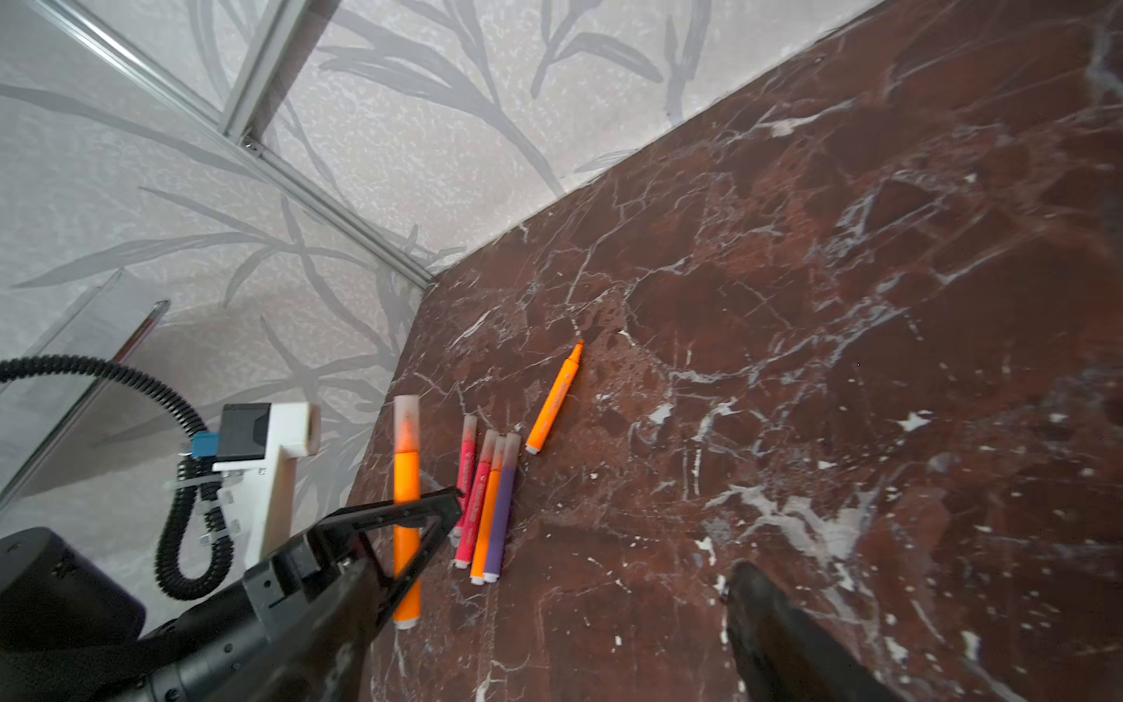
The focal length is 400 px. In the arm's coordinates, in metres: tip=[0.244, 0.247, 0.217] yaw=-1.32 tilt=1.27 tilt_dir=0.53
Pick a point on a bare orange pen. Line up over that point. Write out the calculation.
Bare orange pen: pixel (554, 398)
Spot straight below the gripper: (796, 648)
Error right in the image ≈ -0.148 m
Error up in the image ≈ 0.208 m
Image right, in the arm's axes = (cos(yaw), sin(yaw)) = (cos(-1.32), sin(-1.32)) = (0.248, -0.969)
Image up, in the arm's axes = (-sin(yaw), cos(yaw)) = (0.969, 0.248)
Move = error right × image right + error up × image up = -0.148 × (0.248, -0.969) + 0.208 × (0.969, 0.248) = (0.165, 0.195) m
Goal = tip + move = (0.244, 0.247) + (0.165, 0.195) = (0.409, 0.442) m
Length of the move = √(0.165² + 0.195²) = 0.255 m
Lined up before moving (within 0.02 m)? 0.255 ≥ 0.02, so no
